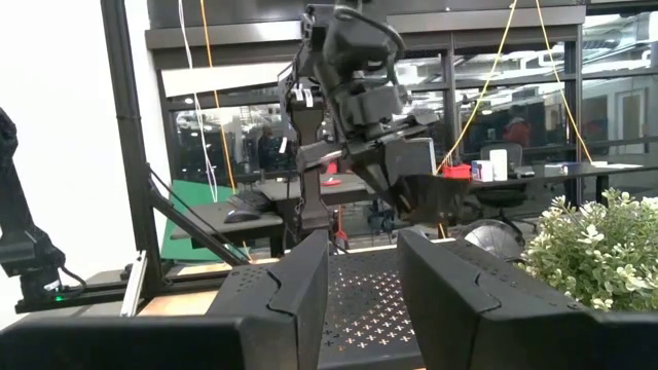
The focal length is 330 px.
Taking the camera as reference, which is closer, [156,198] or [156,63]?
[156,198]

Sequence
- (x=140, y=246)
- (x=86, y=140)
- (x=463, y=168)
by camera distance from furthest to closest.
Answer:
(x=463, y=168), (x=86, y=140), (x=140, y=246)

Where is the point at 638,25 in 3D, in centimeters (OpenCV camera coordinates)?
(336.5, -179.3, 369.1)

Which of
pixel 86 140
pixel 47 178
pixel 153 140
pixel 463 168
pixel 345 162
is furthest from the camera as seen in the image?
pixel 153 140

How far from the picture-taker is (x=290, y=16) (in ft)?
11.512

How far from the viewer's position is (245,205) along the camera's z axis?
1.360 m

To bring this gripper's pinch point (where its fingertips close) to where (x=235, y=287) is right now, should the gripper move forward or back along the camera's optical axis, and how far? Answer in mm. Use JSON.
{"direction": "forward", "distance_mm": 253}

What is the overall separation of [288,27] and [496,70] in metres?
2.329

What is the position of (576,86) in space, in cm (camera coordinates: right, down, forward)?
(270.5, -112.2, 372.6)

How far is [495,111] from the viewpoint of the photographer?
12.306ft

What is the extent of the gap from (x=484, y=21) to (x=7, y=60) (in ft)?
13.073

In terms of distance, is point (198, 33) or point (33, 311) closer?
point (33, 311)

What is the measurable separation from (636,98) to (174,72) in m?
5.121

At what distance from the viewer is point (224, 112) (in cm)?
356.2

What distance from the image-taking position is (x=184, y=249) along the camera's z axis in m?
1.119

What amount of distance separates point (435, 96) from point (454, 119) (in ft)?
1.125

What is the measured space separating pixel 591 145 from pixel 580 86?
0.674 m

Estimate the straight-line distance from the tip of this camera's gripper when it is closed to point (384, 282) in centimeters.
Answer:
25.8

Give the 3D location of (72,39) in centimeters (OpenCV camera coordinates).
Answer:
(-184.0, -102.7, 231.1)

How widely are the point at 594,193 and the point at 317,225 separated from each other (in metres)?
3.410

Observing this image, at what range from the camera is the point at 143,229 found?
72.6 cm

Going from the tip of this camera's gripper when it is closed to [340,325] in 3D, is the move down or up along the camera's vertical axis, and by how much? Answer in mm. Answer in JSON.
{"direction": "down", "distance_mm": 94}

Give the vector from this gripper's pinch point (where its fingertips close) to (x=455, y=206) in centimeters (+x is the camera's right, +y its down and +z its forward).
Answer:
(12.6, 0.4, 27.1)

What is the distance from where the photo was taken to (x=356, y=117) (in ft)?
1.230

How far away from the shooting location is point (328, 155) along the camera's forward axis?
1.299 feet

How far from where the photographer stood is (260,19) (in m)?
3.502
